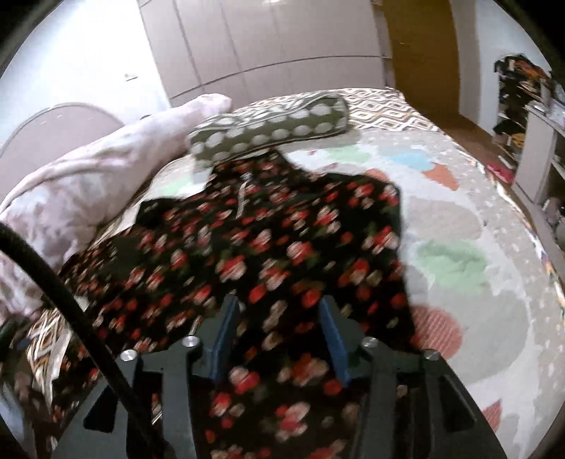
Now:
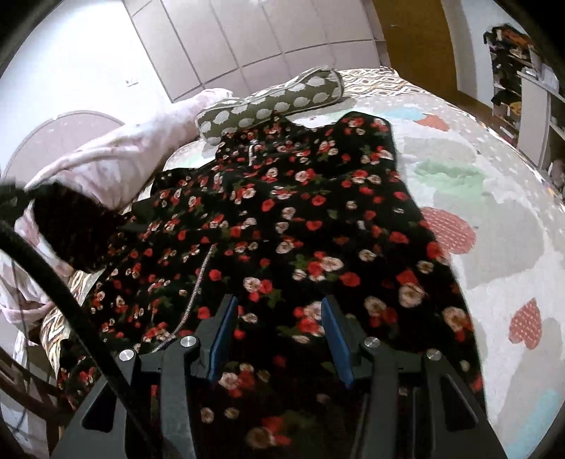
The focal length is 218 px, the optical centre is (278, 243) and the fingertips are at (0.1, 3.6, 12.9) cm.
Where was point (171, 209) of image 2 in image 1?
[155, 257]
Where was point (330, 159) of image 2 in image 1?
[330, 237]
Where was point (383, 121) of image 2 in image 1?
[393, 191]
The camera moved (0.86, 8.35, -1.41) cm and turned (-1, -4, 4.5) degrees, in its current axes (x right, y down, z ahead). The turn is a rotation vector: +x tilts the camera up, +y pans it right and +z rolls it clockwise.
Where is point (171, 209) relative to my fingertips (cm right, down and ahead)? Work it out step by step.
Match in image 1: (155, 257)
Lens distortion: too large to triangulate
Depth ≈ 29.9 cm
Right of the camera ≈ -16.3 cm
Down from the camera ≈ -5.2 cm
From the fingertips = (right, down, depth) − fingertips = (-16.3, -5.2, 29.9) − (0.1, 3.6, 12.9) = (-16.4, -8.8, 17.0) cm
Between the fingers? no
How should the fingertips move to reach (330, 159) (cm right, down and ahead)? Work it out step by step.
Match in image 1: (330, 237)
Lens distortion: too large to triangulate
Depth ≈ 24.2 cm
Right of the camera ≈ 6.2 cm
Down from the camera ≈ -10.0 cm
From the fingertips = (right, down, depth) − fingertips = (6.2, -10.0, 24.2) − (0.1, 3.6, 12.9) = (6.1, -13.6, 11.3) cm
Between the fingers? no
